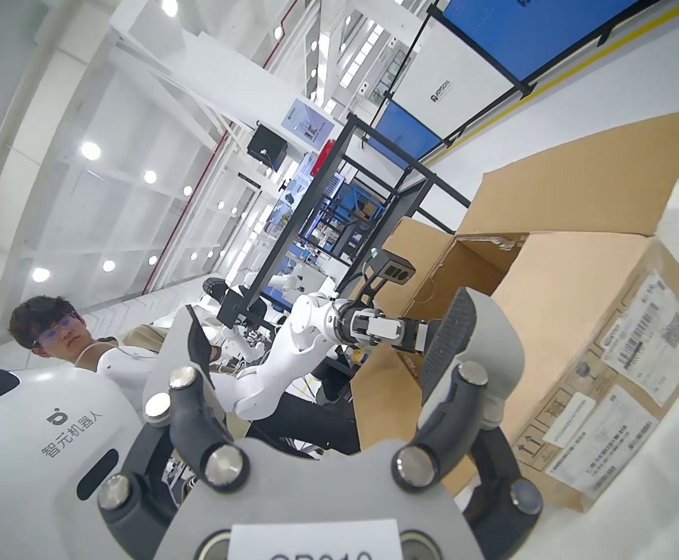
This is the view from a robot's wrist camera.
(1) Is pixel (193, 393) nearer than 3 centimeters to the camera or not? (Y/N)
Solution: N
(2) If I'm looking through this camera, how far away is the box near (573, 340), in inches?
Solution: 7.5 inches
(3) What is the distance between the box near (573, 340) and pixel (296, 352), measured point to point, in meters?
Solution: 0.402 meters
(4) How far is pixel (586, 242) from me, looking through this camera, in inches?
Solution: 8.5 inches
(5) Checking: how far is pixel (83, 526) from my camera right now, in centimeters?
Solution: 23.7 centimeters
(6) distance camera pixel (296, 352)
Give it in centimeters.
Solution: 48.6 centimeters
